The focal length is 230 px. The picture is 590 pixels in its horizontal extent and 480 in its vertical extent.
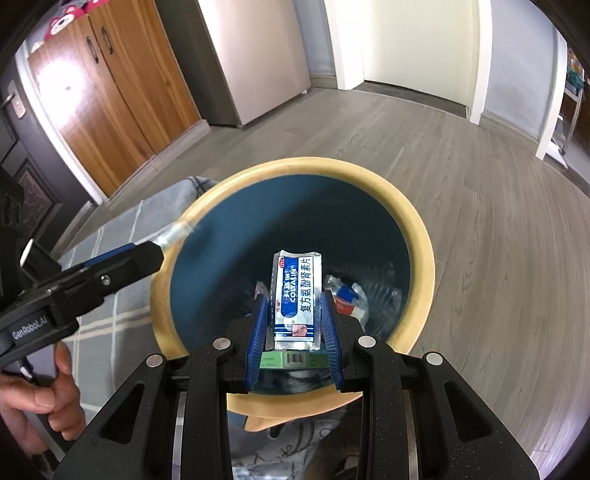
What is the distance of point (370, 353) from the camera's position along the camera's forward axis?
0.07m

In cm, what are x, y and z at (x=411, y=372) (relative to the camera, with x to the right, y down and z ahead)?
(4.1, 4.6, 6.4)

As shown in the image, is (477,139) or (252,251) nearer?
(252,251)

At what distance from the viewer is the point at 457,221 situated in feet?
1.52

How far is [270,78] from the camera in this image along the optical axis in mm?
862

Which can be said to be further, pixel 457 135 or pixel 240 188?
pixel 457 135

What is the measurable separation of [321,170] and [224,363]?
8.65 inches

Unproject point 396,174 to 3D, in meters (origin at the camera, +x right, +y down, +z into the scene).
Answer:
(0.292, -0.203, 0.591)

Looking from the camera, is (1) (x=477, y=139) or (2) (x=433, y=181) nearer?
(2) (x=433, y=181)

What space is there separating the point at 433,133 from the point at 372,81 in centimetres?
75.9

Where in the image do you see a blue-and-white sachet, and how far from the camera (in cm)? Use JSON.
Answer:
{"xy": [297, 299], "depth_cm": 12.0}

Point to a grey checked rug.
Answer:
(110,295)

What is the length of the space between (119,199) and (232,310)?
0.88 meters

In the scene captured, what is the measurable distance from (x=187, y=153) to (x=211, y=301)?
916 millimetres

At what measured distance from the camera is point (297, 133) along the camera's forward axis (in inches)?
32.07

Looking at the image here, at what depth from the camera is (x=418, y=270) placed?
152 millimetres

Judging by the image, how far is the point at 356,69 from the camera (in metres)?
1.04

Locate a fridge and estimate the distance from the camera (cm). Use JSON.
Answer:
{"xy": [266, 55], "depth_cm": 77.2}

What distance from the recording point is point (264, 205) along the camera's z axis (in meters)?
0.29

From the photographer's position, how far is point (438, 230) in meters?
0.46
